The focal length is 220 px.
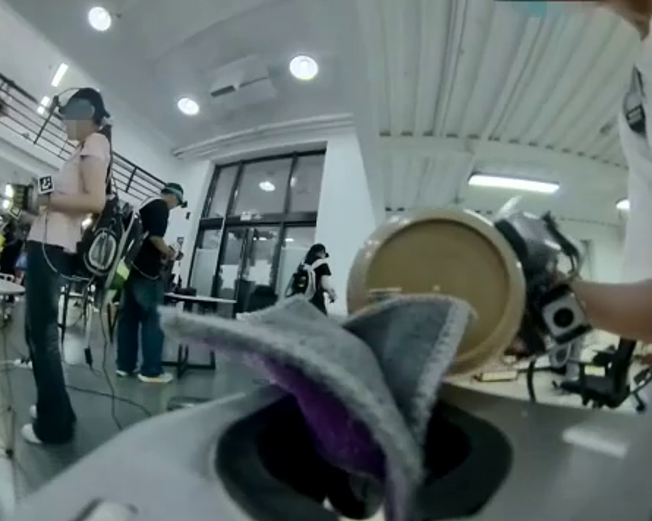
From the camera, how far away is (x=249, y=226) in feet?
17.360

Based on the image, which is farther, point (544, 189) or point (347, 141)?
point (347, 141)

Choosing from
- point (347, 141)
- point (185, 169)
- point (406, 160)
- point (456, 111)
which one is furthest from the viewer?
point (185, 169)

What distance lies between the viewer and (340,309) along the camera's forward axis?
13.027 feet

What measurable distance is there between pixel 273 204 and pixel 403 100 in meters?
4.052

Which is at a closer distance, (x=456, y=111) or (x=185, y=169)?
(x=456, y=111)

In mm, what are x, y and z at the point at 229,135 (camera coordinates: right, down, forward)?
(-2606, -3290, 5277)

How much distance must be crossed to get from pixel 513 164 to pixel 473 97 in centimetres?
108.5

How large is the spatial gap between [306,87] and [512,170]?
14.240ft

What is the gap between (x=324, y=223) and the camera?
14.762ft

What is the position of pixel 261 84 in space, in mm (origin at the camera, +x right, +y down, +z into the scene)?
(-1519, -3910, 4159)

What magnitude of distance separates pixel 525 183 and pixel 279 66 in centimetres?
488.1

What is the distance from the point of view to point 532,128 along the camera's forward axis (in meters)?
1.551

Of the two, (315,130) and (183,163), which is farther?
(183,163)

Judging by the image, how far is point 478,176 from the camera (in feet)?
6.834

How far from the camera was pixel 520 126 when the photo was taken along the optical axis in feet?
5.240

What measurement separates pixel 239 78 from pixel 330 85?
1909 mm

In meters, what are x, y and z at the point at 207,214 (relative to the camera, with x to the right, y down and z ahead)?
(-3.293, -1.271, 5.801)

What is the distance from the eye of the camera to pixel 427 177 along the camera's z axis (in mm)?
2934

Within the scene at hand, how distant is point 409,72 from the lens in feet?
4.807

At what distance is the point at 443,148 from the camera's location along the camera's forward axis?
2095 mm

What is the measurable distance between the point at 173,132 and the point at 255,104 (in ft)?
9.629

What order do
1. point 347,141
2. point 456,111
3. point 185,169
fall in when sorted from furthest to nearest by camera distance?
point 185,169 > point 347,141 > point 456,111
